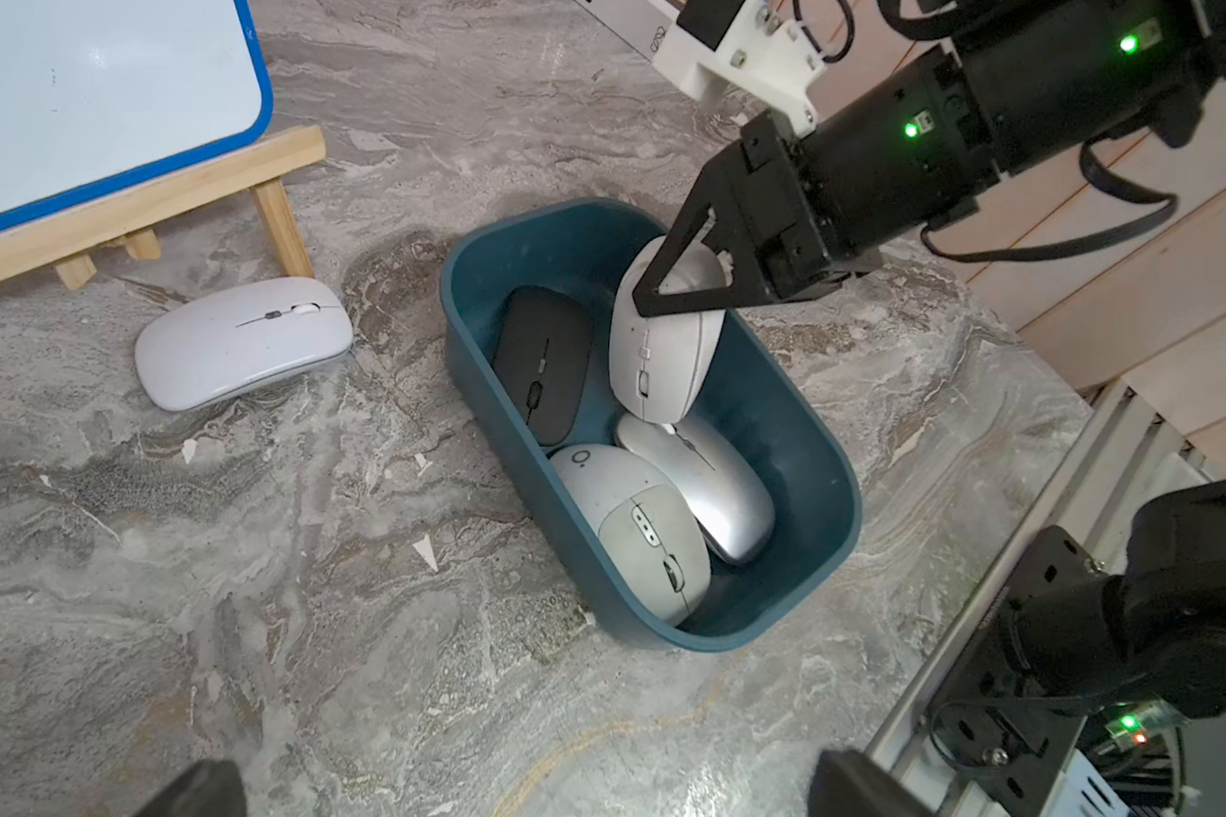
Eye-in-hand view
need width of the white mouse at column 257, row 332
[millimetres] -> 55 millimetres
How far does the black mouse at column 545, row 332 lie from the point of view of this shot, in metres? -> 0.369 metres
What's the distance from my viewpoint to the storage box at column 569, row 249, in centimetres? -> 39.0 centimetres
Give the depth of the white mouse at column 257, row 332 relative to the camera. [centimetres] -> 31.9 centimetres
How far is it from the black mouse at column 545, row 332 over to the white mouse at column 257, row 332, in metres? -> 0.161 metres
